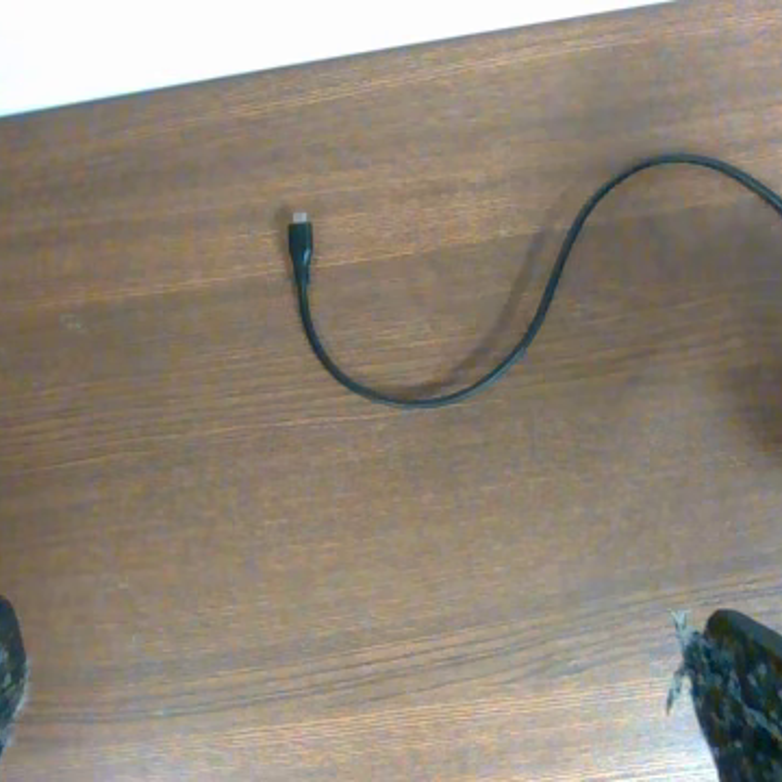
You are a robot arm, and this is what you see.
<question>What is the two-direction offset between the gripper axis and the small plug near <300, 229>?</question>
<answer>It's 5cm left and 4cm down.</answer>
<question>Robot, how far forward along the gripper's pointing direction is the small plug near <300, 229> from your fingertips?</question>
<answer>About 40cm along the axis.</answer>
